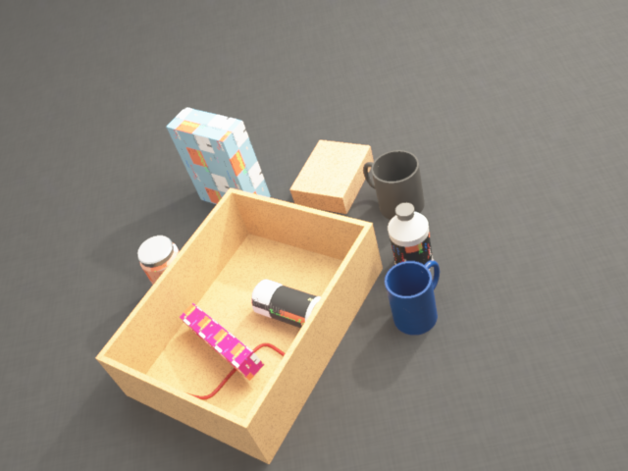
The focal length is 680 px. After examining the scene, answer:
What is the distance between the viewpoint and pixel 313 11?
6.224 feet

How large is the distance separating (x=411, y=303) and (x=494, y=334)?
0.486 ft

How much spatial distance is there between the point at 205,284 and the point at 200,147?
0.862 feet

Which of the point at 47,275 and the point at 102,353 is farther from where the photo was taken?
the point at 47,275

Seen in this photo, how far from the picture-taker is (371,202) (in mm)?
1351

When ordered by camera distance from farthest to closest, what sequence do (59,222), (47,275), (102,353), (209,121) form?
(59,222) > (47,275) > (209,121) > (102,353)

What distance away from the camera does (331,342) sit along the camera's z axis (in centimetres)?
111.8

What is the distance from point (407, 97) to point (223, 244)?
564 mm

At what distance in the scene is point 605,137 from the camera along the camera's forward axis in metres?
1.329

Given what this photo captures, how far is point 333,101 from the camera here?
1599 millimetres

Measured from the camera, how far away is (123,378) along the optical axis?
1.090 m

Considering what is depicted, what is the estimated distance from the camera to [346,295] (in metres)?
1.128

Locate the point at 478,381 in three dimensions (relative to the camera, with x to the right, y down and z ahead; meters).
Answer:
(0.249, 0.221, 1.047)

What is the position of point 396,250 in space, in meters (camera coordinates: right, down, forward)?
(0.141, 0.026, 1.171)

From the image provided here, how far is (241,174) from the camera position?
1.324 meters

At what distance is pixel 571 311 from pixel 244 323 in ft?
1.786

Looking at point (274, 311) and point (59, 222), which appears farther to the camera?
point (59, 222)
